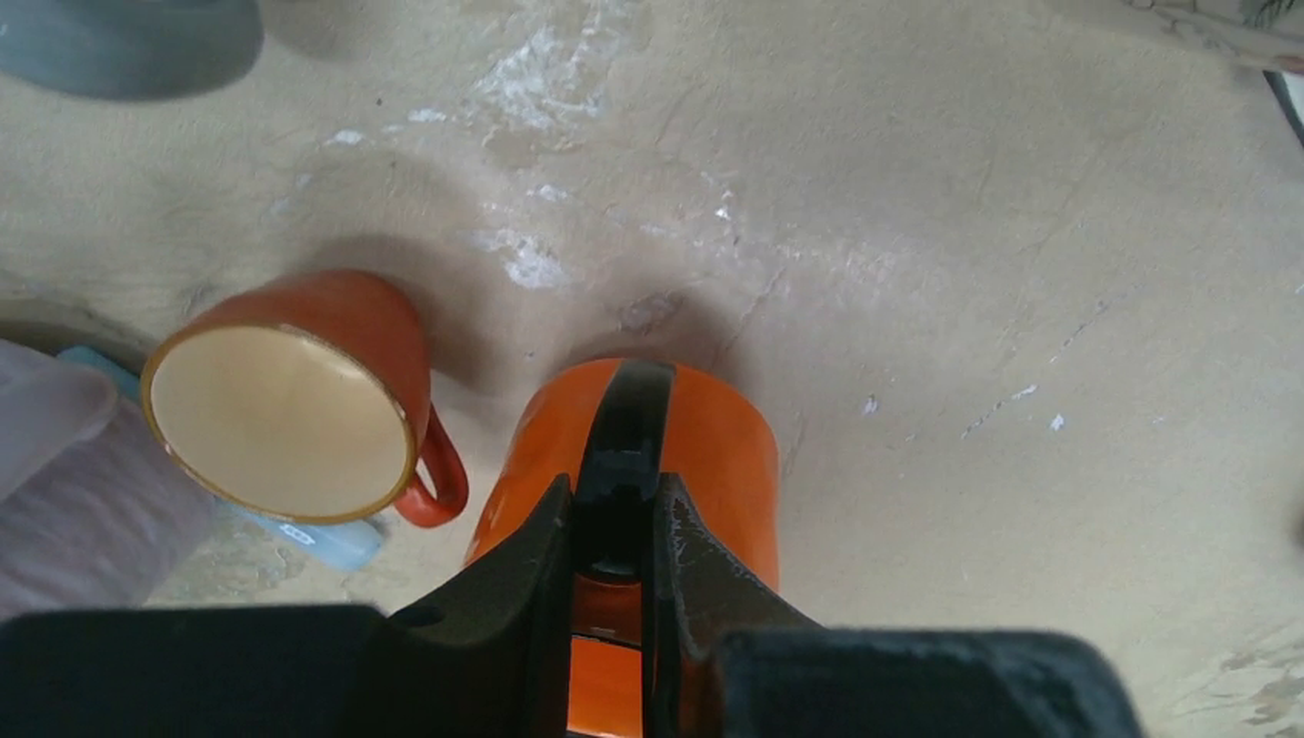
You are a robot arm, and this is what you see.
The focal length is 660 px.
Between the orange mug near (291, 415) and the handle near (428, 508), the one more in the foreground is the orange mug.
